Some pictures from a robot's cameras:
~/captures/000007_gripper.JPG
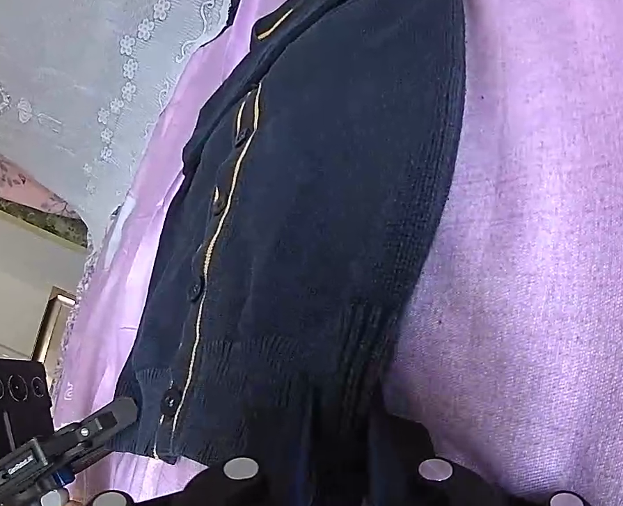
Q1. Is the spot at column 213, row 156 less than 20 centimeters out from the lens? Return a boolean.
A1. False

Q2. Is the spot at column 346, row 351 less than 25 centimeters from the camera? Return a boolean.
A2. True

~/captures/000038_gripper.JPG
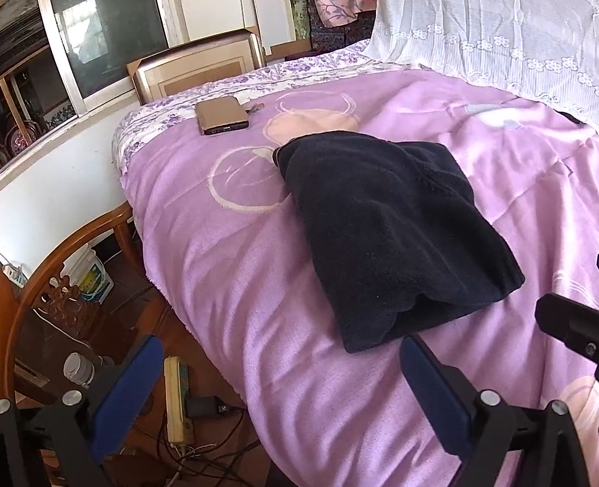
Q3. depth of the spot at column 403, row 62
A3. 71.5 centimeters.

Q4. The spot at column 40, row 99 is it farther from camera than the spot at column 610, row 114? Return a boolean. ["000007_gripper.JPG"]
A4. True

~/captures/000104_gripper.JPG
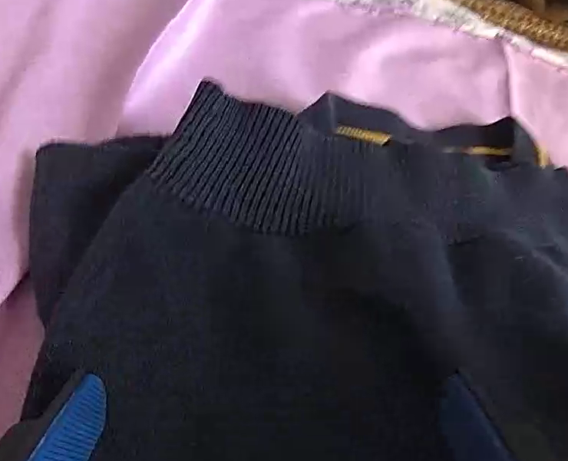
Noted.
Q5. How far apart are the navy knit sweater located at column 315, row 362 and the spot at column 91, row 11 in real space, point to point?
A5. 29.3 centimeters.

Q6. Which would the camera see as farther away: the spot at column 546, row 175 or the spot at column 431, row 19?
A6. The spot at column 431, row 19.

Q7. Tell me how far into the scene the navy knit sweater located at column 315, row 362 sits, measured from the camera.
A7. 13.4 centimeters.

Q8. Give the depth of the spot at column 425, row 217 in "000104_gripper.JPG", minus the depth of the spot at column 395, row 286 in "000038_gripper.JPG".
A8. 2.9 centimeters.

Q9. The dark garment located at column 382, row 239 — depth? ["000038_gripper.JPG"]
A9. 17.6 centimeters.

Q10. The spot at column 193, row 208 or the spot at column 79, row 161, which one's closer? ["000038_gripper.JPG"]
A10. The spot at column 193, row 208.

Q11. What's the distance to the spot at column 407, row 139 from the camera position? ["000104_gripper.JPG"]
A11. 25.0 centimeters.

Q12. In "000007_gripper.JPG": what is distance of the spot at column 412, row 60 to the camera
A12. 16.4 centimeters.

